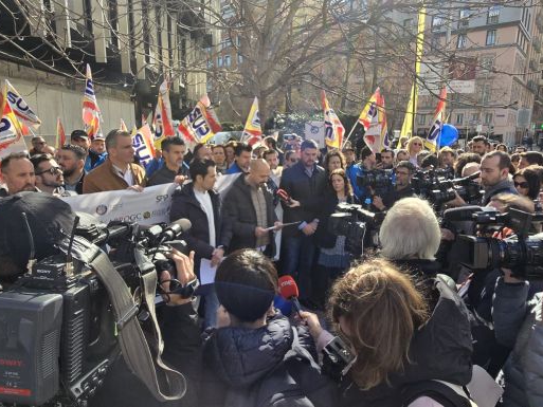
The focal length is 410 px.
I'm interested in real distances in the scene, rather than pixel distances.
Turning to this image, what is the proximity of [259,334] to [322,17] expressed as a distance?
243 inches

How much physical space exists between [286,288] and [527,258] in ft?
3.24

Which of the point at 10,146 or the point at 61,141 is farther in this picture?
the point at 61,141

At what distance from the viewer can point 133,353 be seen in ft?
3.45

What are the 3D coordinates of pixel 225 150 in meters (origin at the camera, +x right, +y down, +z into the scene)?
(-0.81, -0.95, 7.31)

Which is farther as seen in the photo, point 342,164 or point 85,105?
point 85,105

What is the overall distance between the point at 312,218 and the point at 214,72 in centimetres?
359

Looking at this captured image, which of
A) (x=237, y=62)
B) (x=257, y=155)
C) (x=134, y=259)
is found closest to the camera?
(x=134, y=259)

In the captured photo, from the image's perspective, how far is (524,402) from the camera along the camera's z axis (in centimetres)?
154

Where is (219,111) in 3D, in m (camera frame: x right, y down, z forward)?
(-4.04, -7.18, 31.89)

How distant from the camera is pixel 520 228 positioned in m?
1.64

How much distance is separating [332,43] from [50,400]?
666 centimetres

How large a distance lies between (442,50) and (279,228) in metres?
4.20

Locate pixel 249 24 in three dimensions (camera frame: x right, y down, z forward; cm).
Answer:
(-34, -278, 634)

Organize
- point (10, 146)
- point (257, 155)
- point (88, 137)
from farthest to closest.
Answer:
point (88, 137) → point (257, 155) → point (10, 146)

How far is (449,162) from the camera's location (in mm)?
7824

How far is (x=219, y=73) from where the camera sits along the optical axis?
294 inches

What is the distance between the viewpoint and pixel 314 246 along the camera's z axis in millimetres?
5170

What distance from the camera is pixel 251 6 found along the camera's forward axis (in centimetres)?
646

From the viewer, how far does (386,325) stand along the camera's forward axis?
4.15 feet

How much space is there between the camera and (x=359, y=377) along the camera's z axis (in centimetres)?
132

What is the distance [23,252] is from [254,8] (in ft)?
24.1

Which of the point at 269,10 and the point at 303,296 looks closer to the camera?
the point at 303,296
